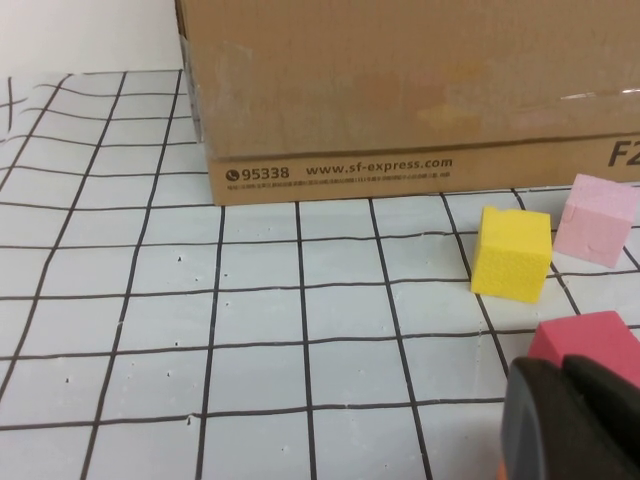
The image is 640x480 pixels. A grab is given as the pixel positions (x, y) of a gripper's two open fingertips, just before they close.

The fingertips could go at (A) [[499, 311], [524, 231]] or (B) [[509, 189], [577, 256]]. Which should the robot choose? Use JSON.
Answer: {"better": "A", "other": "misses"}

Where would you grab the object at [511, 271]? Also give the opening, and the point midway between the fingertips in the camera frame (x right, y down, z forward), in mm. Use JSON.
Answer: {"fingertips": [[453, 256], [559, 275]], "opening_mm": 59, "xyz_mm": [111, 10, 355]}

